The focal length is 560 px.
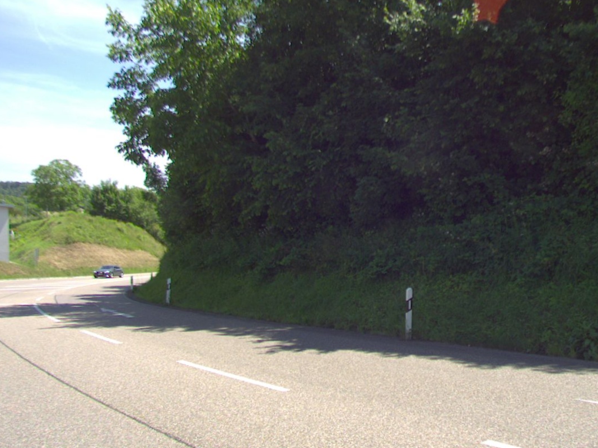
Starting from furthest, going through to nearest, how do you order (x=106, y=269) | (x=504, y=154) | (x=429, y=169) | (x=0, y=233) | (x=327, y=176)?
(x=106, y=269), (x=0, y=233), (x=327, y=176), (x=504, y=154), (x=429, y=169)

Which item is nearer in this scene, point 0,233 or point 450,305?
point 450,305

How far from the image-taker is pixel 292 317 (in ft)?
53.3

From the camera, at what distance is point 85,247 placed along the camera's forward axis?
75.6m

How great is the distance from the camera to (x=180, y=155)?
2272cm

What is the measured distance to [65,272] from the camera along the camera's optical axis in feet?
219

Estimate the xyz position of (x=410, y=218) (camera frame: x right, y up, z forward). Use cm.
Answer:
(361, 17, 1780)

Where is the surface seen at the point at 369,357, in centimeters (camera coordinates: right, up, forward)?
(139, -256, 1083)

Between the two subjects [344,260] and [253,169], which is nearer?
[344,260]

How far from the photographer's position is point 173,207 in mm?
30575

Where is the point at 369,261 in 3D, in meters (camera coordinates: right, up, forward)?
(1.99, -1.02, 15.47)

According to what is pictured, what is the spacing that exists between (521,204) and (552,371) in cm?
615

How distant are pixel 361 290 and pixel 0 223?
5464cm

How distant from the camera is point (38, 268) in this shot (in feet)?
209

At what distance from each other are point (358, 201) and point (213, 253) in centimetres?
1122

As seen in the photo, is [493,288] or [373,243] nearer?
[493,288]

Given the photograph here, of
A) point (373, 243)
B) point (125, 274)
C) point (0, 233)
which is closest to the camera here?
point (373, 243)

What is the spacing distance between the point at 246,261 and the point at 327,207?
16.2 ft

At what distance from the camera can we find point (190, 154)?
22299mm

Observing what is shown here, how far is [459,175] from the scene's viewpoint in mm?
13494

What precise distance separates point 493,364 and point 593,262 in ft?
10.0

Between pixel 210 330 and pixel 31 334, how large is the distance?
483 centimetres

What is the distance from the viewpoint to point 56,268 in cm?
6596
